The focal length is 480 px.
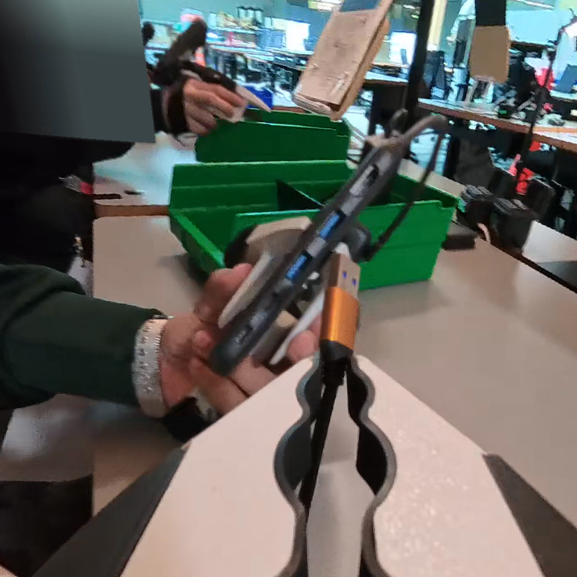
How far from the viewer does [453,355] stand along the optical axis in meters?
0.460

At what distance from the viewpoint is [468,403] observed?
15.21 inches

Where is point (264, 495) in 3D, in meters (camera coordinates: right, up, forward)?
(-0.004, -0.036, 0.079)

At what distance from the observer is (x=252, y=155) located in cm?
96.7

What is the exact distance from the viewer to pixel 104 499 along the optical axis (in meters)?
0.287

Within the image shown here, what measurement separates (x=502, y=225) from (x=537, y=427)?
0.485 meters

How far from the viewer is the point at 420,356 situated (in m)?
0.455

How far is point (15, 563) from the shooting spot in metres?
0.284

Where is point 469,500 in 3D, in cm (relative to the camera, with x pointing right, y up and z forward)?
(3.1, -3.6, 7.4)

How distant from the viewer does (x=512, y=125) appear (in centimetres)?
240.0

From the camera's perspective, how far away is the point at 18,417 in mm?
403

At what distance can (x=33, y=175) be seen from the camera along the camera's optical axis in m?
1.042

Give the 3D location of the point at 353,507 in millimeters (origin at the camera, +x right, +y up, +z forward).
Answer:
(42, -140, 282)
